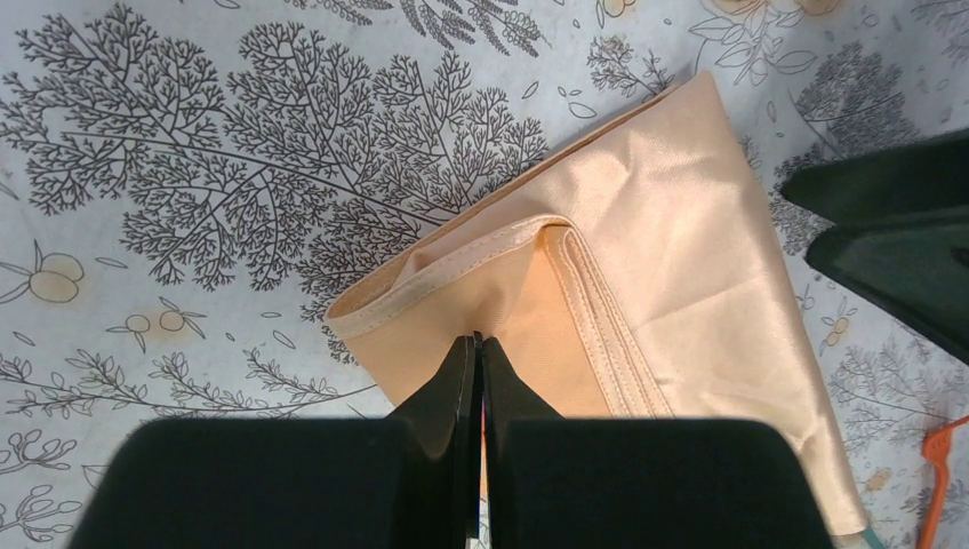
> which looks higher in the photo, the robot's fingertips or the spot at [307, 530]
the robot's fingertips
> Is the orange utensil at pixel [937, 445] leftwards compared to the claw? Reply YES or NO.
NO
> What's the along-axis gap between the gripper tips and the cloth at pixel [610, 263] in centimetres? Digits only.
4.6
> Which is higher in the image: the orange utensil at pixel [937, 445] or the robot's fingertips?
the robot's fingertips
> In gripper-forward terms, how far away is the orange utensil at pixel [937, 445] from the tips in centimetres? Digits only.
4.0
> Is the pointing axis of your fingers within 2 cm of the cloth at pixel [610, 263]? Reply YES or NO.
NO
